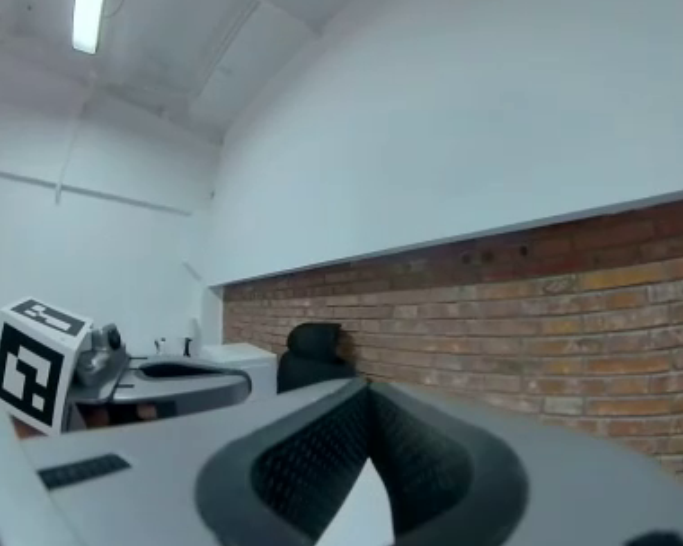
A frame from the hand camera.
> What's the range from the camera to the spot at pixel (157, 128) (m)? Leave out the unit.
2.107
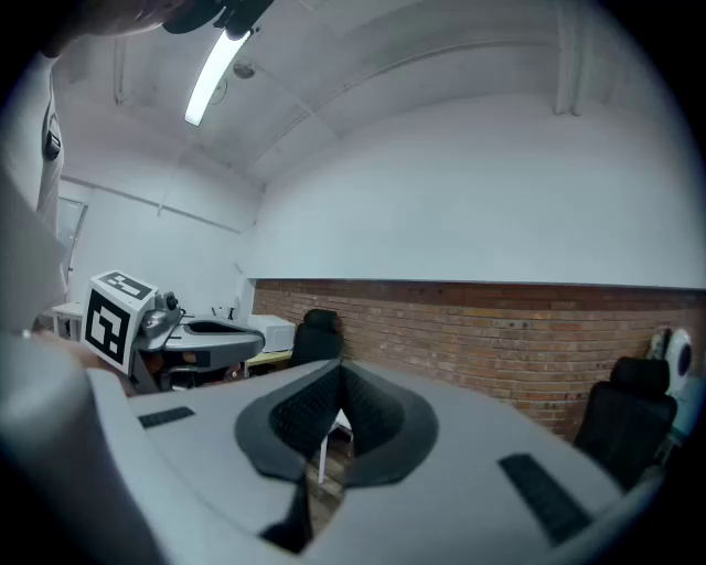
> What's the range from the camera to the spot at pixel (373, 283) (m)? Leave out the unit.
1.242
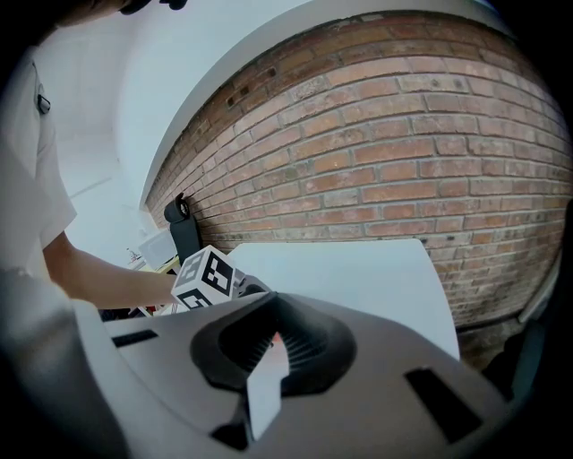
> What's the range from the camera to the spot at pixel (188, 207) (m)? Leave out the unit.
0.791
